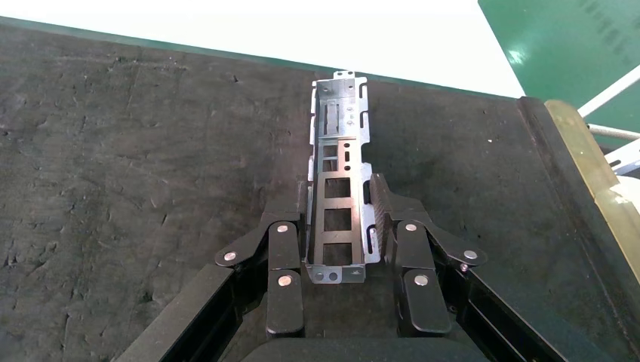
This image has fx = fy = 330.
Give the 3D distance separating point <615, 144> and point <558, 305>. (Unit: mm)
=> I get 1083 mm.
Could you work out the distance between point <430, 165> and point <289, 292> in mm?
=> It comes to 169 mm.
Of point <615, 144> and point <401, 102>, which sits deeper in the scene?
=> The farther one is point <615, 144>.
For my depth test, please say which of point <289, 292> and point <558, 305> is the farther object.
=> Point <558, 305> is farther.
